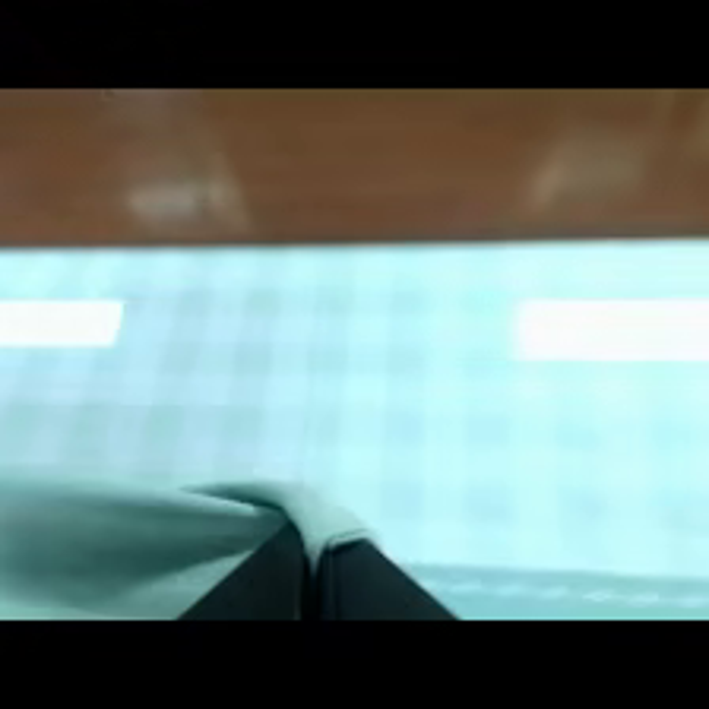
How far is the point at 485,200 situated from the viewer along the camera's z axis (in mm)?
855

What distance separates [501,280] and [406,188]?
178 millimetres

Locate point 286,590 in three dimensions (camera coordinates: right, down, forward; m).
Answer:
(-0.004, 0.040, 0.147)

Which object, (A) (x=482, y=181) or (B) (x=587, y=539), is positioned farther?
(A) (x=482, y=181)

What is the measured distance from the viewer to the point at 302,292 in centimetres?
81.9

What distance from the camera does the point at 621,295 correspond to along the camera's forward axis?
2.502 feet

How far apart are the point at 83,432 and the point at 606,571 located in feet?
1.685

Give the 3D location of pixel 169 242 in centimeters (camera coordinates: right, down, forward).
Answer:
(-16.8, -18.5, 88.1)

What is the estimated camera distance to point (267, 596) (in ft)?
0.461

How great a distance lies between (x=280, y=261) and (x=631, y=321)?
38.8 cm

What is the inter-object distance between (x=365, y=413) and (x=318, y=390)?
5.7 cm

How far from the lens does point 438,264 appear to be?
2.682 feet

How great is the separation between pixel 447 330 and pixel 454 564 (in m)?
0.257

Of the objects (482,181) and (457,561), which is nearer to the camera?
(457,561)

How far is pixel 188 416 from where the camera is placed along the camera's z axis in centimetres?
75.1

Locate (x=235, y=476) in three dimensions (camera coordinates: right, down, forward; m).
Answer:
(-0.070, 0.080, 0.704)

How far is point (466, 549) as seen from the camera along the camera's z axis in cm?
63.4

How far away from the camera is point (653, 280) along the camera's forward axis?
0.770m

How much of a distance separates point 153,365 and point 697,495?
0.545m

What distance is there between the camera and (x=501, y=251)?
817 mm
